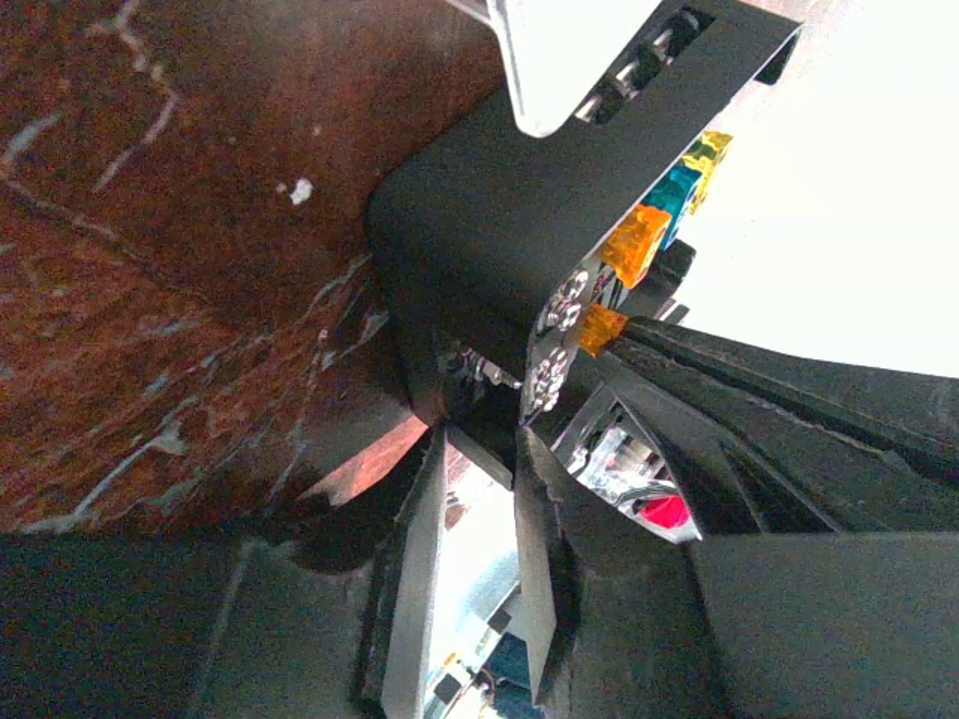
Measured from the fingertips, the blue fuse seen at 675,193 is 8 cm away.
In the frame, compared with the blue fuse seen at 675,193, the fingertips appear lower.
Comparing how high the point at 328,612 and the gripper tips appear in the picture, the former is lower.
